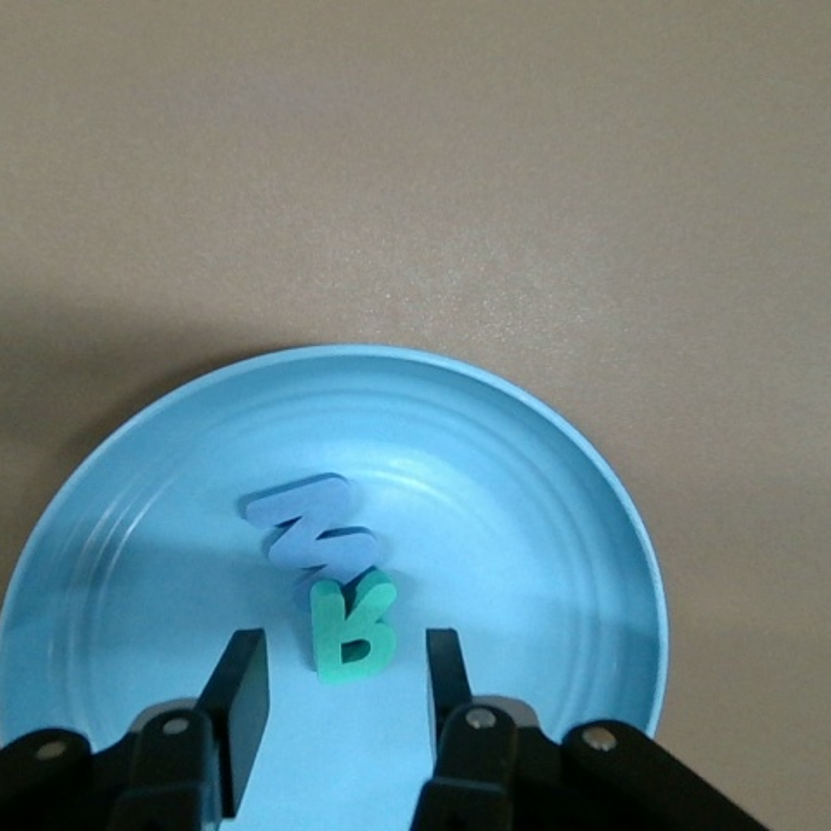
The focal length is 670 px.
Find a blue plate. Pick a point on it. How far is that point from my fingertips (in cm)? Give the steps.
Where the fingertips would meet: pixel (345, 662), depth ≈ 16.4 cm
Blue plate: pixel (511, 532), depth ≈ 21.5 cm
Ahead = object depth - fingertip depth = 21.5 - 16.4 = 5.1 cm
Right of the fingertips ≈ 5.0 cm
Down from the fingertips ≈ -2.3 cm
Straight-line distance = √(ahead² + right² + down²) = √(5.1² + 5.0² + (-2.3)²) = 7.5 cm
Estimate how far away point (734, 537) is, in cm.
23.5
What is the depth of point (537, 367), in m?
0.217
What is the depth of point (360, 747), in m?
0.216
